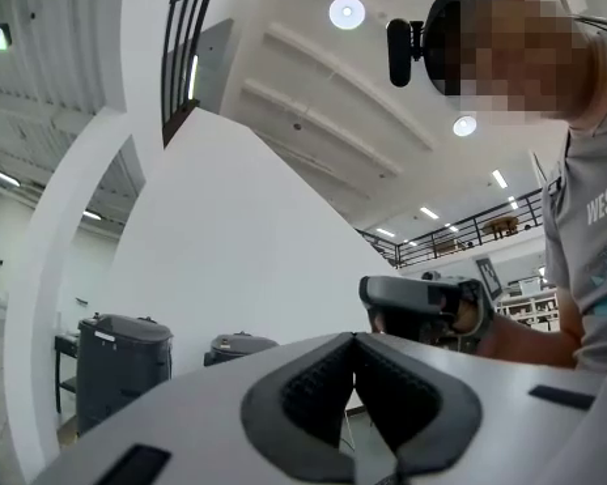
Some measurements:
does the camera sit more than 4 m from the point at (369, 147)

yes

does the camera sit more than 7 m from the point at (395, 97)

no

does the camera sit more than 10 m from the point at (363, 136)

no

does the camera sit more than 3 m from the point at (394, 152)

yes

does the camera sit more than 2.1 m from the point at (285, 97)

yes

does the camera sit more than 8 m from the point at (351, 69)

no

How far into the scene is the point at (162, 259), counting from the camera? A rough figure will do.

1.4 m

